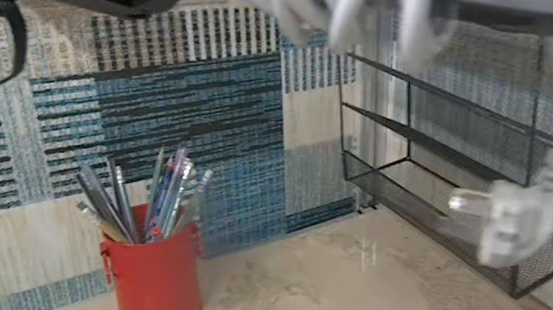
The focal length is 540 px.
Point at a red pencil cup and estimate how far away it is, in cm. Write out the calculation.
Location: (151, 273)
Opposite edges: (116, 292), (196, 276)
Apparent span = √((196 - 116)² + (292 - 276)²) = 82 px
Actual span ≈ 8.5 cm
Depth = focal length · actual span / apparent span = 540 · 8.5 / 82 = 56.0 cm
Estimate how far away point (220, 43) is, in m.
0.732
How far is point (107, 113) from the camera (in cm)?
68.1
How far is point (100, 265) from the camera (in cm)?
74.3
